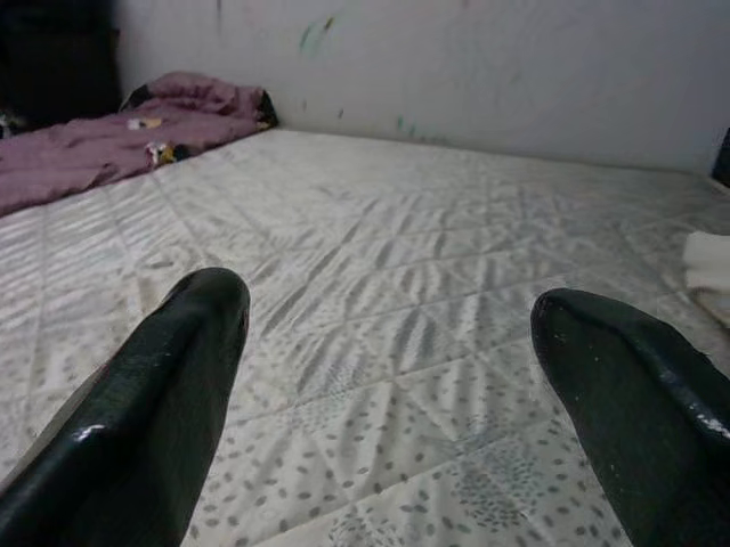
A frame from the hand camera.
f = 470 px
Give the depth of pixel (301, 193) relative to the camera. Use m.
0.907

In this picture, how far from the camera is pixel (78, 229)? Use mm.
703

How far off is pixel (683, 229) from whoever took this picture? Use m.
0.853

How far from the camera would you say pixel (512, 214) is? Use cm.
86.7

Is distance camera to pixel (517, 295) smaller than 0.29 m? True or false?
false

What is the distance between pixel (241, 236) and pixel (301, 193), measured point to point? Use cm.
23.3

